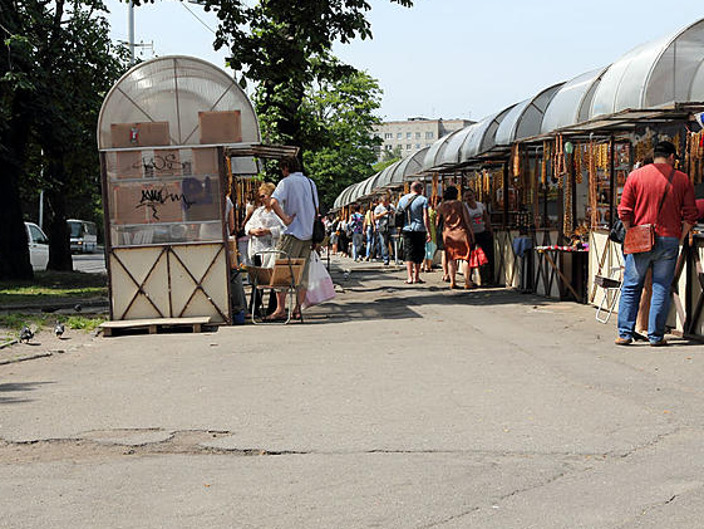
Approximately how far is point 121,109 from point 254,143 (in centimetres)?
197

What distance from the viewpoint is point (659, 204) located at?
37.1ft

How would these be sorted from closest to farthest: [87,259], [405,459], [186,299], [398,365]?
[405,459]
[398,365]
[186,299]
[87,259]

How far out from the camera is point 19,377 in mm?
10296

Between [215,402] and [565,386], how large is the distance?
9.83 feet

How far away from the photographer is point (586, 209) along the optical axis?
17.1 m

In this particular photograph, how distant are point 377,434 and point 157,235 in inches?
319

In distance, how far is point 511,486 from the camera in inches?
224

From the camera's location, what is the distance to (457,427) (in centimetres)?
732

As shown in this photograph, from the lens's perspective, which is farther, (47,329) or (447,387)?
(47,329)

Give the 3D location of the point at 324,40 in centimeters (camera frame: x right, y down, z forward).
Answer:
(-51, -416, 1930)

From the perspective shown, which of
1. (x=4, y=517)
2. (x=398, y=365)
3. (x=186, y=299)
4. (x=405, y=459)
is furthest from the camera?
(x=186, y=299)

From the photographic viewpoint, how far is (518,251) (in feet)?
63.7

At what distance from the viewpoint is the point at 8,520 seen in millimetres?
5225

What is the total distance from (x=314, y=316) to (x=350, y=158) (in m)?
62.8

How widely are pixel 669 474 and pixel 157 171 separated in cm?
1006

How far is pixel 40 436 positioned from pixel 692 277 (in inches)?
305

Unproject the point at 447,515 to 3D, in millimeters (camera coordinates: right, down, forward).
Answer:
(473, 1245, 5163)

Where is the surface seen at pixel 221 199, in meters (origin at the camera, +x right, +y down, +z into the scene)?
(-1.83, -0.92, 14.58)

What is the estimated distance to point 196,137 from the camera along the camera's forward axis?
15411 mm

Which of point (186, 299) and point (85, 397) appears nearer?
point (85, 397)

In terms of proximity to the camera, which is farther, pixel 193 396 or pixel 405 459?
pixel 193 396

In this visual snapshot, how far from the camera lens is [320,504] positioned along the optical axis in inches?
213
